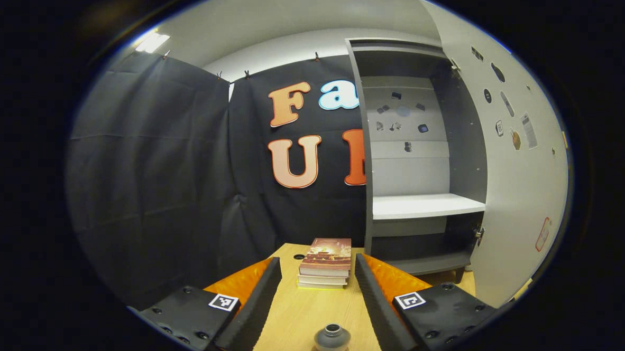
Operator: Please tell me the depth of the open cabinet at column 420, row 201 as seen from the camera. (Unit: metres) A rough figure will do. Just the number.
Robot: 0.47
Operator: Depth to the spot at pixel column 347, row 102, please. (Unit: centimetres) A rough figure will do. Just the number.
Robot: 85
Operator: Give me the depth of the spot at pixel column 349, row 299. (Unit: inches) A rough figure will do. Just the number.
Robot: 16
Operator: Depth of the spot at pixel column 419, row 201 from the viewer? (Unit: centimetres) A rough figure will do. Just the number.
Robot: 47
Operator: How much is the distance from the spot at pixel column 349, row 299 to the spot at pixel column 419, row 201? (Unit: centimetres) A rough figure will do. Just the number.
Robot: 44
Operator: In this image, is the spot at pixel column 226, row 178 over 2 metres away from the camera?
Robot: no
